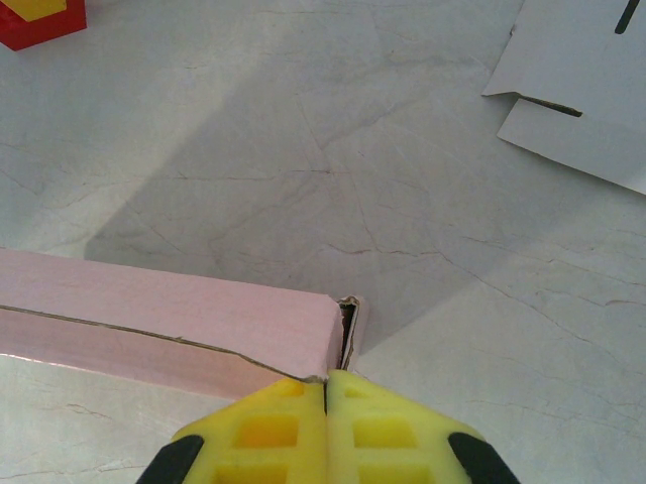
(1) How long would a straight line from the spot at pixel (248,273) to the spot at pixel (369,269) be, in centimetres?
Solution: About 7.5 cm
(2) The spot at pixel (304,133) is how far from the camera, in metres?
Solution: About 0.254 m
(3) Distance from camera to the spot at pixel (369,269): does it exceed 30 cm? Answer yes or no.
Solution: No
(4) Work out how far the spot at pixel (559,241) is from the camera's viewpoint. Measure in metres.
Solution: About 0.219 m
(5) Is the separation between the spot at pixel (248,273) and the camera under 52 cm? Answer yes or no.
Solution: Yes
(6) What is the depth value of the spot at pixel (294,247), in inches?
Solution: About 9.6 in
